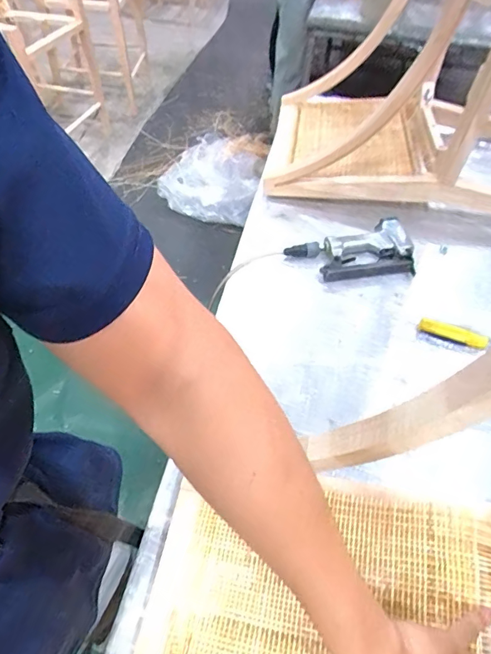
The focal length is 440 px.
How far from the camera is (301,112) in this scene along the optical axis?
1.17m

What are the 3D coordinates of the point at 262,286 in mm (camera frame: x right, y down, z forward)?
(31, -74, 810)

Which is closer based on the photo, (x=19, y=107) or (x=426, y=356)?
(x=19, y=107)

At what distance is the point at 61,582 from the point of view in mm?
366

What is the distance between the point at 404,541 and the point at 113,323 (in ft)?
1.35

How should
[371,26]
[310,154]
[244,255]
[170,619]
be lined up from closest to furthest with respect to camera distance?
[170,619] < [244,255] < [310,154] < [371,26]

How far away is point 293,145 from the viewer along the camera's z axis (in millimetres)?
1100

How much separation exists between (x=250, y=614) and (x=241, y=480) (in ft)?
0.99

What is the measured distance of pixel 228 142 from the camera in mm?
2385

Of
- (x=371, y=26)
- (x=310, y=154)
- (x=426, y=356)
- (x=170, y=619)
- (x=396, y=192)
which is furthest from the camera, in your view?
(x=371, y=26)

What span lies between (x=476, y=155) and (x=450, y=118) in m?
0.13

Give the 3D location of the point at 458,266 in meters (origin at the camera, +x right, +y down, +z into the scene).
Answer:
(0.423, -0.121, 0.870)

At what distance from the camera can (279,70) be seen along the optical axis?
7.152ft

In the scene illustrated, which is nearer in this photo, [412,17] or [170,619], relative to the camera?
[170,619]

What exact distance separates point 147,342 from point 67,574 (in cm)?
26.6

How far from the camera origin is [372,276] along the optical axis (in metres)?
0.85

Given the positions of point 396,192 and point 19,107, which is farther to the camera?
point 396,192

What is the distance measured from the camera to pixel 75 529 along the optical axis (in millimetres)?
376

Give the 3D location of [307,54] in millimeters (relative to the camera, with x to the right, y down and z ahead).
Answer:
(258, -1136, 1827)

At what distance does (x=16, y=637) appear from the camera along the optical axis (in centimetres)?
32.6

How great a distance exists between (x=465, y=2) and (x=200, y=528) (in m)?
1.59

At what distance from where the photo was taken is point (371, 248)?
87.4 cm

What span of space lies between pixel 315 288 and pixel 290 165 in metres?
0.36
